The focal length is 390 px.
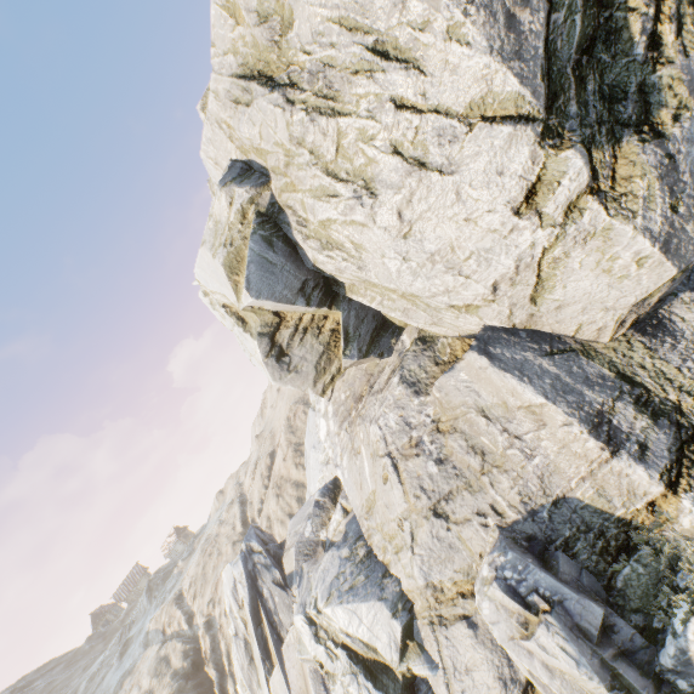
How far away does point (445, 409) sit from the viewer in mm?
11890

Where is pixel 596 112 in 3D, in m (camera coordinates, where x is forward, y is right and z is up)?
(7.45, 5.00, 4.71)

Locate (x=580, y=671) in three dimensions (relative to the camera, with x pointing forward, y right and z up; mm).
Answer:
(7542, 4556, -6310)

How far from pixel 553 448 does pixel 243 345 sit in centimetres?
1395

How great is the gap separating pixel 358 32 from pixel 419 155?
2.99 meters

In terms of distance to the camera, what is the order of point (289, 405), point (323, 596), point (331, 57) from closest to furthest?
point (331, 57)
point (323, 596)
point (289, 405)

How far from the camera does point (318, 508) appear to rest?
57.6ft

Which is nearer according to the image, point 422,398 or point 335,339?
point 422,398

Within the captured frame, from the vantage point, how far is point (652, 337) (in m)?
8.81

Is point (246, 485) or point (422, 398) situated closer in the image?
point (422, 398)

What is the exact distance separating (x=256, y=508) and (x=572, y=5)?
38650 mm

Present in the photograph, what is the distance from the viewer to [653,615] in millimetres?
7967

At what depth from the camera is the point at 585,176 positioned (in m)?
7.16

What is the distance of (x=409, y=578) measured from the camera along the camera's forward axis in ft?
39.4

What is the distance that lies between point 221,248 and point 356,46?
8148 millimetres

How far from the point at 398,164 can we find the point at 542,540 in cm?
989

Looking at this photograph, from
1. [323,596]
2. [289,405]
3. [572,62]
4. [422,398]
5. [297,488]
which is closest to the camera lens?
[572,62]

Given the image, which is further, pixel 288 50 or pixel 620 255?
pixel 288 50

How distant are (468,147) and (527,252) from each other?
8.80ft

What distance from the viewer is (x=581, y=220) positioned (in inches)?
305

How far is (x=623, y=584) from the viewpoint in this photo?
27.5 feet

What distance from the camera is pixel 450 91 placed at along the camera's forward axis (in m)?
7.74

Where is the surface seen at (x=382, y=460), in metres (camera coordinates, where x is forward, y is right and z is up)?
(13.40, 1.25, -3.88)
